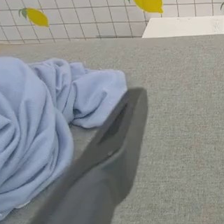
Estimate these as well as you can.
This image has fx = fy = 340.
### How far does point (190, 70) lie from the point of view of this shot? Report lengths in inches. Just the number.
14.5

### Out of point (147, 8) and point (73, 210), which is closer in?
point (73, 210)

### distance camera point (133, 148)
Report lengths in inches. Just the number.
3.7

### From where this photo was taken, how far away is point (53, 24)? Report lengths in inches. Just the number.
42.2

